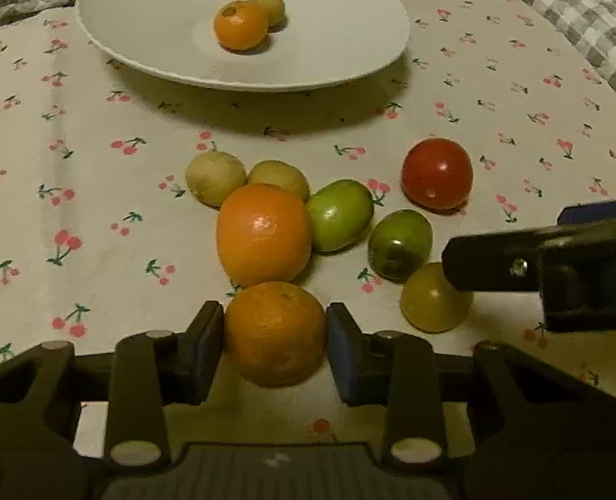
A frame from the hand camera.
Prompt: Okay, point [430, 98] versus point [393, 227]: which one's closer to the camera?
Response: point [393, 227]

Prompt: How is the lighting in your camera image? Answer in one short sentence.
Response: The lighting is rather dim with a warm, yellowish tint.

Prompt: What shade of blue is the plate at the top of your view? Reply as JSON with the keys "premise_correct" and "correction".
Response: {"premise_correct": false, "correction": "The plate is white, not blue."}

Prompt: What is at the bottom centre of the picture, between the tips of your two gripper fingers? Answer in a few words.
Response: A small orange citrus fruit

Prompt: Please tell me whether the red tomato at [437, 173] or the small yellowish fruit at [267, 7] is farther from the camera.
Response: small yellowish fruit

